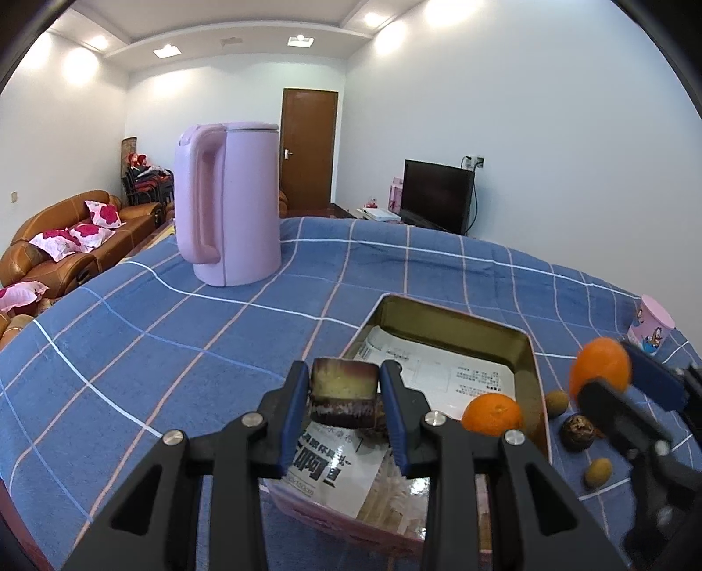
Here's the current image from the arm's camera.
<question>What depth would a depth sensor at the camera report for the point at (338,71), in metres? Roughly is fine.</question>
<answer>about 3.2 m</answer>
<question>Is the point at (331,95) further away from the camera than the blue checked tablecloth at (175,343)? True or false?</question>
<answer>true</answer>
<question>Find the distance between the point at (356,202) and the camera. Report lengths in metres. Roughly is fine.</question>
<answer>about 3.4 m</answer>
<question>Estimate how far the point at (222,245) lies from the point at (338,71) in the physical scene. Report lengths in metres. Roughly is fine.</question>
<answer>about 4.6 m</answer>
